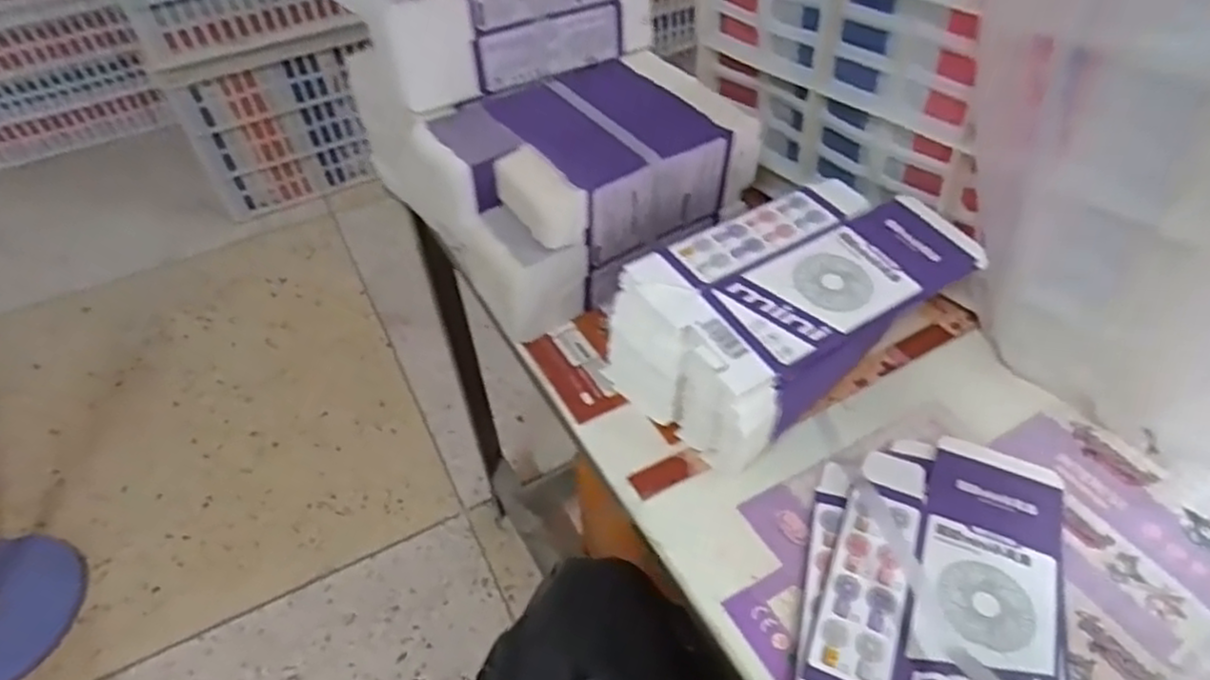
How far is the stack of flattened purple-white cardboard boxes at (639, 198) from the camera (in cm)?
58.0
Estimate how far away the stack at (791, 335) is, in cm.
50.5
